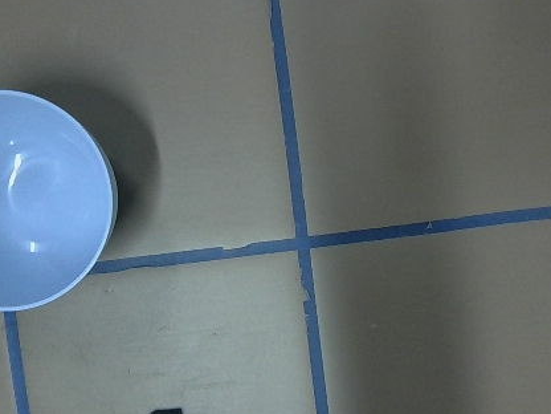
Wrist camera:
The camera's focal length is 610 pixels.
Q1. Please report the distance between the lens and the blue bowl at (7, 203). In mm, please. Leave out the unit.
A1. 495

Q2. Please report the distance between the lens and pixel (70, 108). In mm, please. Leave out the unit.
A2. 498

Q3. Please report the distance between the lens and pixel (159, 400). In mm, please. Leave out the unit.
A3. 510

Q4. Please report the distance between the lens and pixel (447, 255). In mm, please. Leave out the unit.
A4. 490

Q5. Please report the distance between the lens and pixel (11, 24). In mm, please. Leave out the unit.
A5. 496

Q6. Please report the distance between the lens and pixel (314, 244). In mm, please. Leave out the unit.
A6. 495

